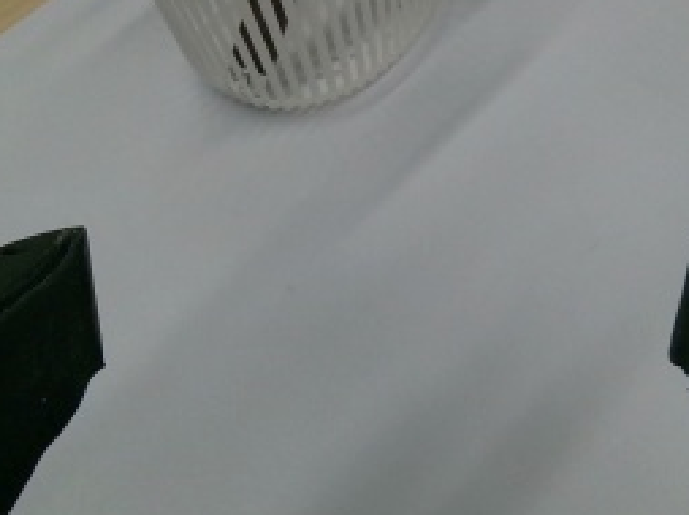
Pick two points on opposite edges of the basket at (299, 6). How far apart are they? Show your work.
Physical size: about 11.6 cm
Opposite edges: (164, 16), (432, 16)
Size in the image = 432 - 164 = 268 px
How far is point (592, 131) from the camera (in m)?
0.229
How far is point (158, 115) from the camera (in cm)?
26.8
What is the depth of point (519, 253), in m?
0.210
